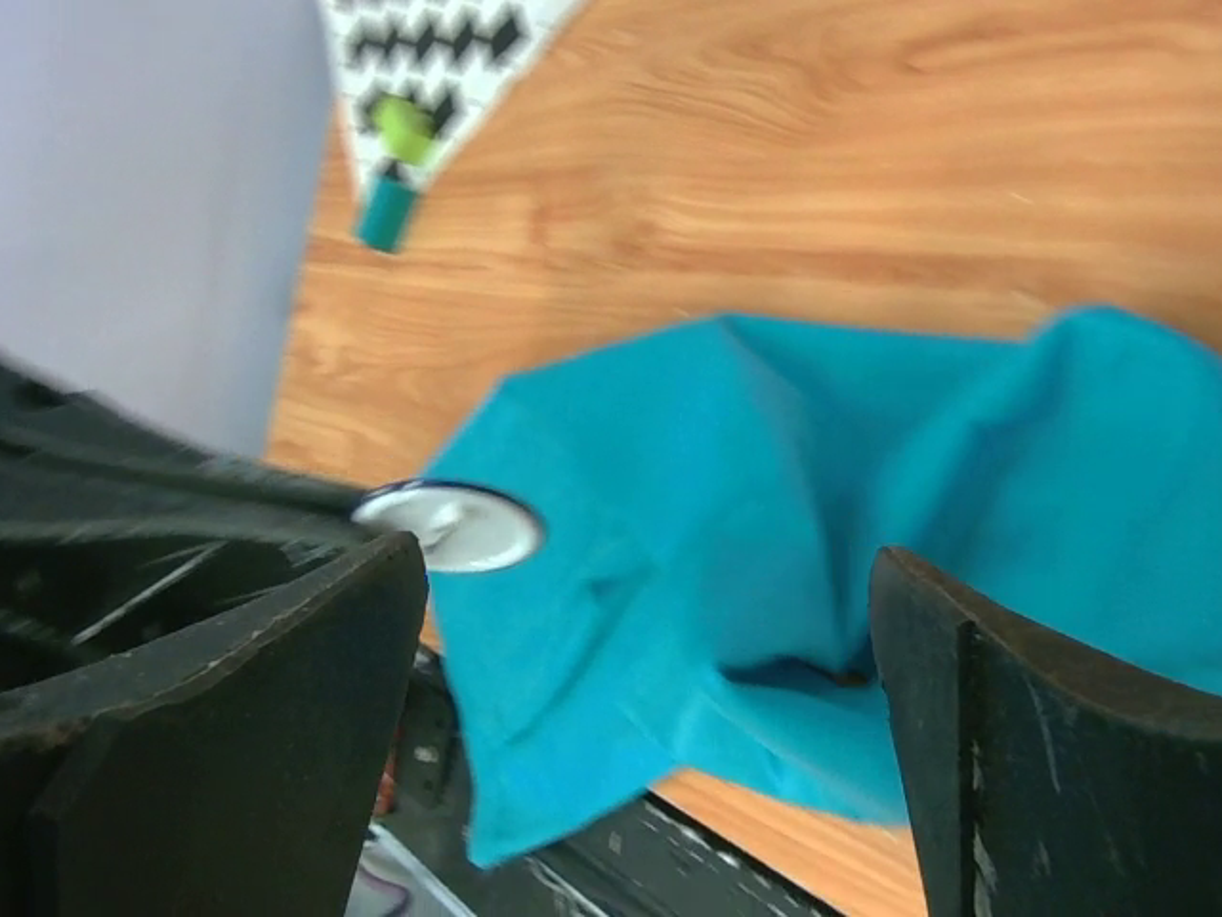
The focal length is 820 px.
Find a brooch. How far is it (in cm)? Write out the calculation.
Location: (445, 528)
Opposite edges: (351, 518), (543, 536)
Apparent size = sqrt((543 - 351)**2 + (536 - 518)**2) = 193 px
Real size ~ 4.3 cm
Distance = focal length * real size / apparent size = 820 * 4.3 / 193 = 18.3 cm
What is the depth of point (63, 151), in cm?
62.4
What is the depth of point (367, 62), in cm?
67.6
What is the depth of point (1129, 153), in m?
0.29
